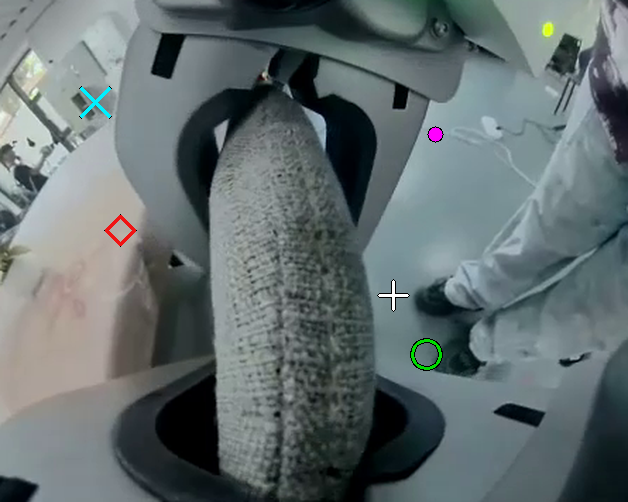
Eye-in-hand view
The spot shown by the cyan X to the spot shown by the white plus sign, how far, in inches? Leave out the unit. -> 149.8
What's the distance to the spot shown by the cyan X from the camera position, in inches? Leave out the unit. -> 60.2
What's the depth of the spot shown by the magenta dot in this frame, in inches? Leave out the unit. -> 47.5
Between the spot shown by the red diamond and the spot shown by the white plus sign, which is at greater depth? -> spot shown by the white plus sign
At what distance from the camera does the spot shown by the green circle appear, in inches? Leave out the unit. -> 27.3
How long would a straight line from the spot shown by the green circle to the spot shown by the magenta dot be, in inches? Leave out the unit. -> 49.6
